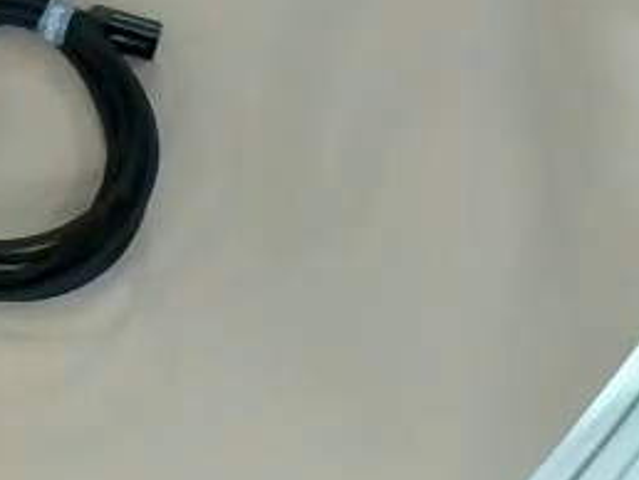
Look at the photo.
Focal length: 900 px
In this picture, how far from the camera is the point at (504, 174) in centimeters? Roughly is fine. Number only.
43
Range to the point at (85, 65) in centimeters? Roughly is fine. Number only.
36
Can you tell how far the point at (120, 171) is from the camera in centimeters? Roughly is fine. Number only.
36
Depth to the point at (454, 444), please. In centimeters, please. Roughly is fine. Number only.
41
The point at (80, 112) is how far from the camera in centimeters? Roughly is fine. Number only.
37
